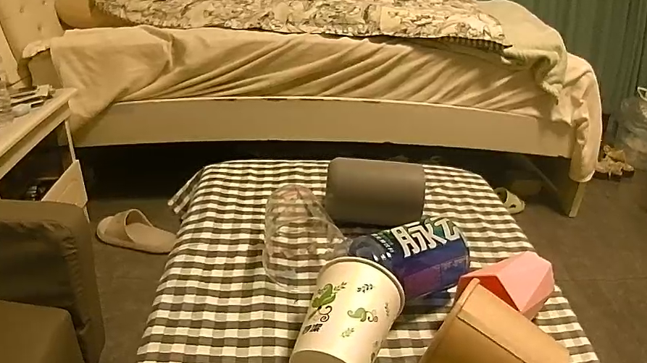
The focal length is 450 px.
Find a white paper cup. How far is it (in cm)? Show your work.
Pixel: (356, 301)
Endpoints: (308, 311), (383, 341)
Size in the image = sqrt((383 - 308)**2 + (341 - 311)**2) = 81 px
True size ~ 5.6 cm
Distance = focal length * true size / size in the image = 450 * 5.6 / 81 = 31.1 cm
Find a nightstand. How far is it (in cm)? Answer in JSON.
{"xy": [55, 170], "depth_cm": 124.6}
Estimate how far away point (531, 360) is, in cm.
23.7
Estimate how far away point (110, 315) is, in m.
1.073
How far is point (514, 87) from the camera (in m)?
1.214
